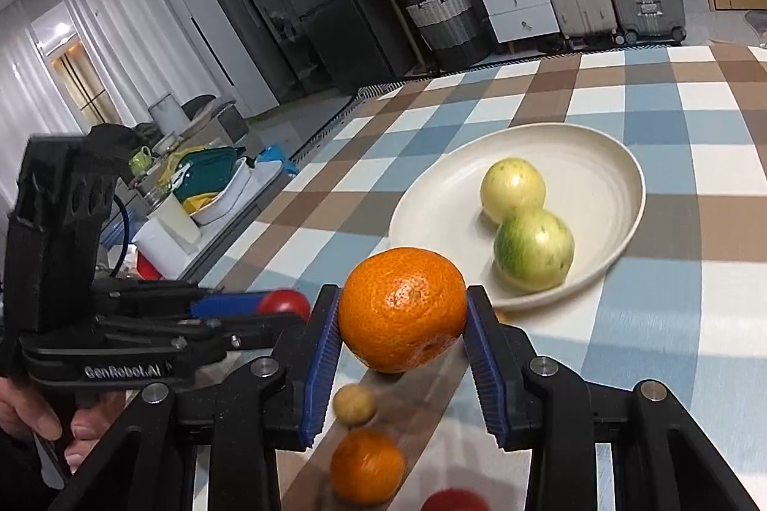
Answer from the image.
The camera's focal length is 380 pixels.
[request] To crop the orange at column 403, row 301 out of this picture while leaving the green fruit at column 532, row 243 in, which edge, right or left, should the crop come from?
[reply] left
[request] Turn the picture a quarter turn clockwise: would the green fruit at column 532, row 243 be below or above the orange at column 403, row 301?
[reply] below
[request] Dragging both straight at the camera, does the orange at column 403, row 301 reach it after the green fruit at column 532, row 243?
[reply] no
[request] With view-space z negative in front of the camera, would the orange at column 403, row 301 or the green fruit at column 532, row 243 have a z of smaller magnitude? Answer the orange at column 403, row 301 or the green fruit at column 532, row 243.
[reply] the orange
